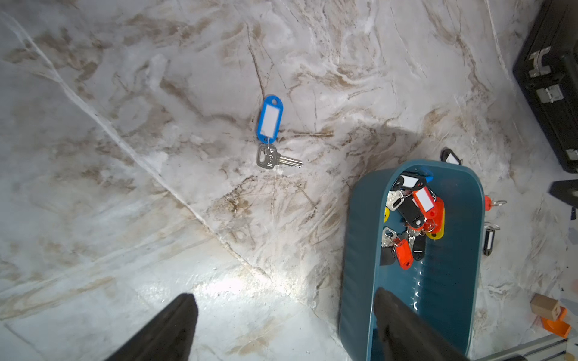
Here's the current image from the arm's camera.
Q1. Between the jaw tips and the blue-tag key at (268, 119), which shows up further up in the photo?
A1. The blue-tag key at (268, 119) is further up in the photo.

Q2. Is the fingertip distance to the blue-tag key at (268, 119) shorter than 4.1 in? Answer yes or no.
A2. no

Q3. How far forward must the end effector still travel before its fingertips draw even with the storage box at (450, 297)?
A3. Around 11.6 cm to go.

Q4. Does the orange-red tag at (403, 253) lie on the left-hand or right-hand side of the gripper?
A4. My answer: right.

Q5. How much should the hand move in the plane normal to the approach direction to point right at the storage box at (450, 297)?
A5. Move 21.9 cm to the right and 15.6 cm down.

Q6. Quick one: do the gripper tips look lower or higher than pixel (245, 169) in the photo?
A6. In the photo, the gripper tips appear lower than pixel (245, 169).

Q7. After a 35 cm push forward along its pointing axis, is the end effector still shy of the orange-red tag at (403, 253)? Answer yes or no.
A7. no

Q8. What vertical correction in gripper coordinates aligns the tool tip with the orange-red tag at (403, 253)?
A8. Shift 11.4 cm down.

